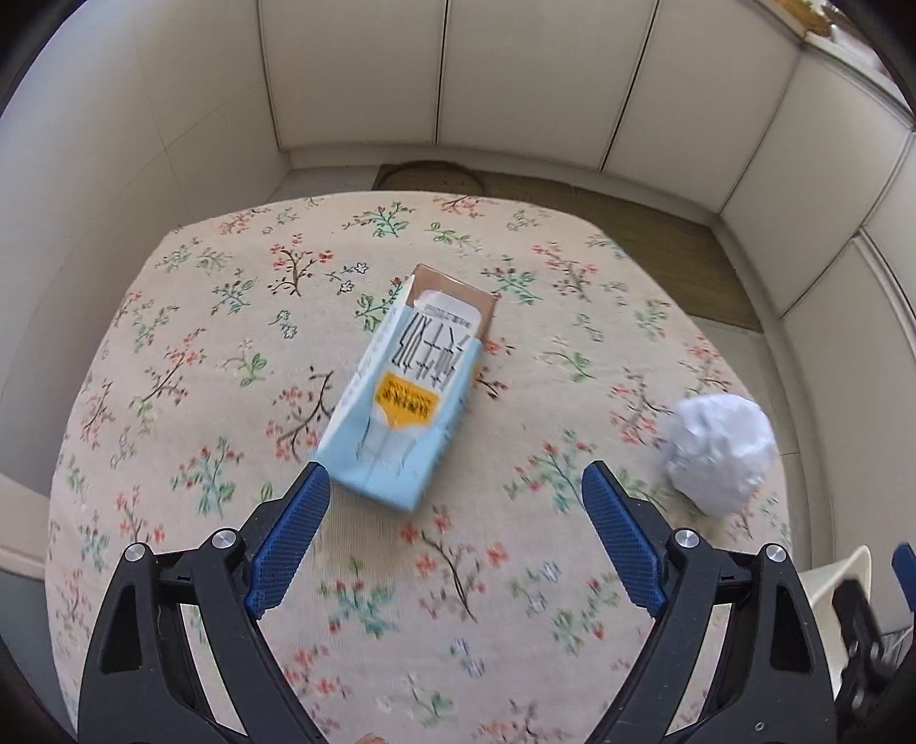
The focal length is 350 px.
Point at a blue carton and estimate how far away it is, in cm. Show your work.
Position in the image: (407, 395)
Opposite edges: (360, 362), (462, 411)
Span in the image = √((462 − 360)² + (411 − 362)²) = 113 px
Actual span ≈ 5.3 cm
Distance = focal length × actual span / span in the image = 350 × 5.3 / 113 = 16.4 cm
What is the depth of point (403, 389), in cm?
15.9
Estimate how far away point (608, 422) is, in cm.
19.8
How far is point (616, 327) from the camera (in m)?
0.234
